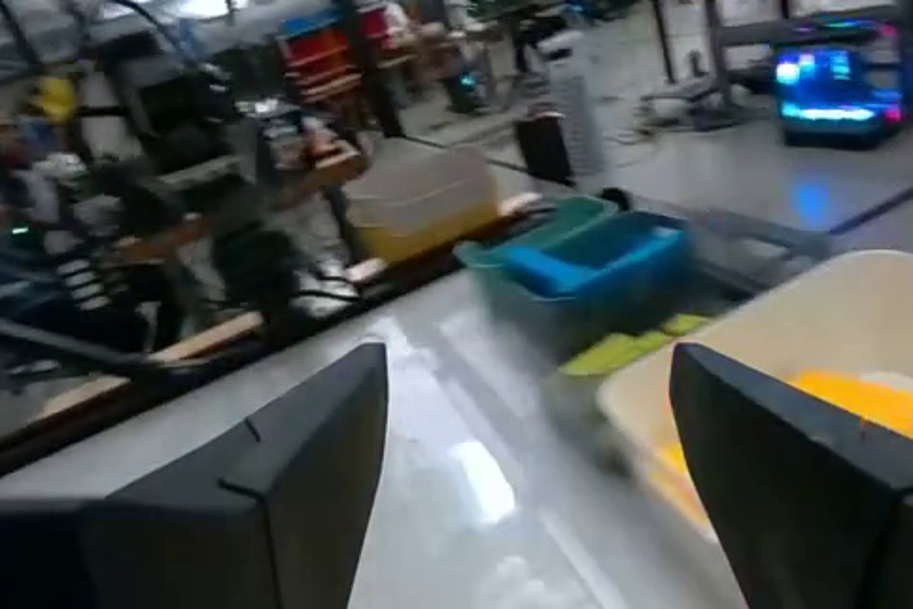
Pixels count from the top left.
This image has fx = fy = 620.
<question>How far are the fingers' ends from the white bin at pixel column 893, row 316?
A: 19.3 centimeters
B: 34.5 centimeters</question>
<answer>B</answer>
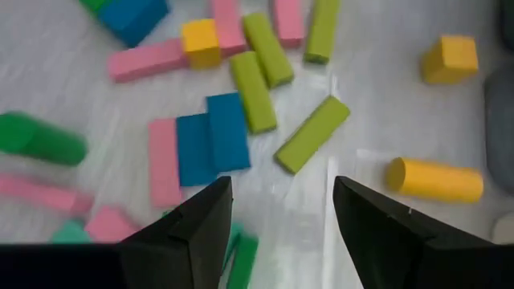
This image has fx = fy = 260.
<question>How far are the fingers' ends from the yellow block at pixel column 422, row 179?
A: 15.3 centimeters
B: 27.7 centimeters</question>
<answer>A</answer>
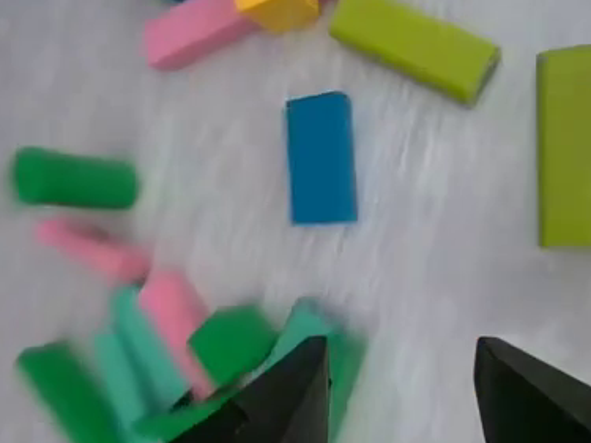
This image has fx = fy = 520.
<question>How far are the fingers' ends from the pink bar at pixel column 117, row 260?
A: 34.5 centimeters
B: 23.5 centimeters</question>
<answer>B</answer>
